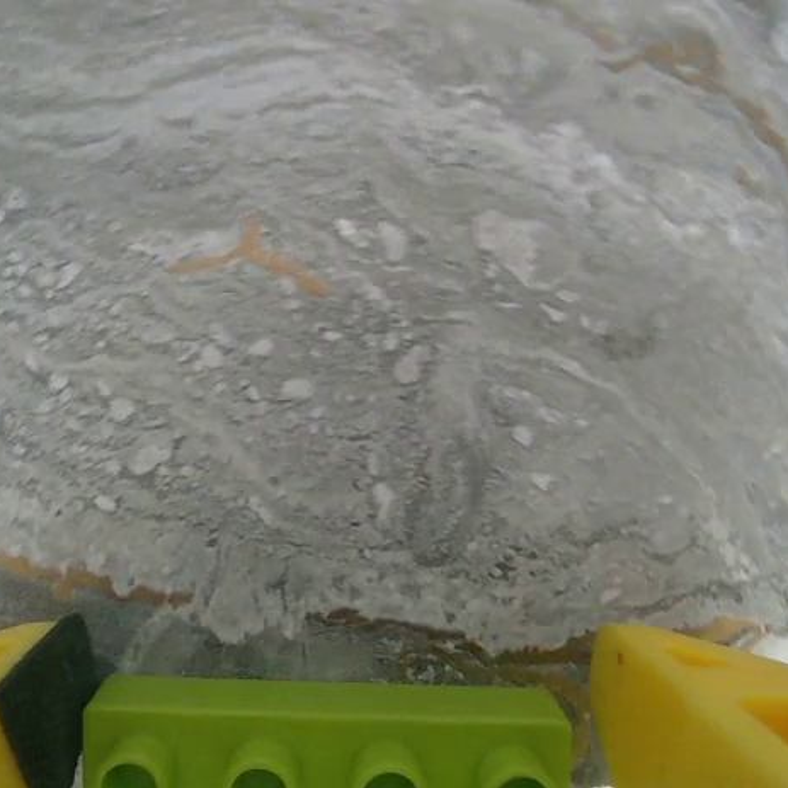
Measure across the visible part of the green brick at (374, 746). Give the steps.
Physical size: about 6.2 cm
Edges: (85, 746), (571, 746)
Size in the image = 571 - 85 = 486 px
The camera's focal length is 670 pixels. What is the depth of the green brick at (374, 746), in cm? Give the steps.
Depth = focal length * physical size / size in the image = 670 * 6.2 / 486 = 8.5 cm
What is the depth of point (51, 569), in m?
0.095
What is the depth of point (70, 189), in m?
0.091
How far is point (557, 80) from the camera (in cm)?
8.9
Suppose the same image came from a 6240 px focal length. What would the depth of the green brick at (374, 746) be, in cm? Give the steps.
Depth = focal length * physical size / size in the image = 6240 * 6.2 / 486 = 79.6 cm
